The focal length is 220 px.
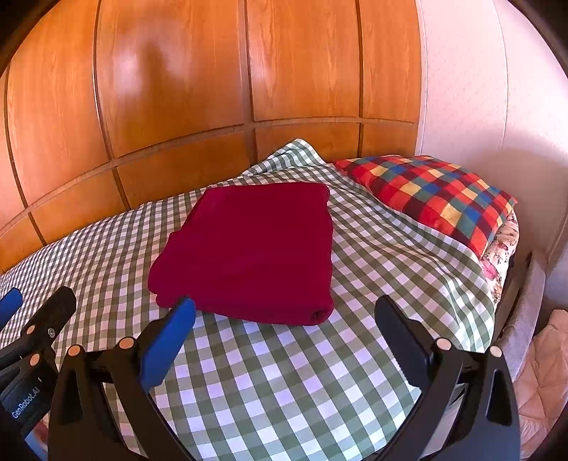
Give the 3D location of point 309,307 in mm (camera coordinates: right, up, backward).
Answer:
(24, -66, -204)

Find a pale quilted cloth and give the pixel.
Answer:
(543,372)

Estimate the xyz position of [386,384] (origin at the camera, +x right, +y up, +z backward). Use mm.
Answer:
(98, -140, -161)

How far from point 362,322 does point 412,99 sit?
100.2cm

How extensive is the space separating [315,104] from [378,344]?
2.162 ft

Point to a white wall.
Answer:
(479,106)

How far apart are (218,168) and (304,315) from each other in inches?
20.11

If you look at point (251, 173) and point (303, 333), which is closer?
point (303, 333)

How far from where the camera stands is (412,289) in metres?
0.249

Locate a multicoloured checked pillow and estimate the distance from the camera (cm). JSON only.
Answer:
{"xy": [433, 199], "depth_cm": 33.6}

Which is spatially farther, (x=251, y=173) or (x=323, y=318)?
(x=251, y=173)

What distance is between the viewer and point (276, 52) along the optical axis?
453 mm

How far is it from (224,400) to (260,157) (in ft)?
1.972

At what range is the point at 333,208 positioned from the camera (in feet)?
1.380

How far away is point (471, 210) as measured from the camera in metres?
0.293

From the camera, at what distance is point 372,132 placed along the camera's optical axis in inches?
28.79

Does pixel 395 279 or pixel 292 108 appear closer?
pixel 395 279

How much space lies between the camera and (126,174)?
47.3 centimetres

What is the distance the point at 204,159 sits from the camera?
0.555 m

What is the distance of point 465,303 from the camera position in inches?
8.58
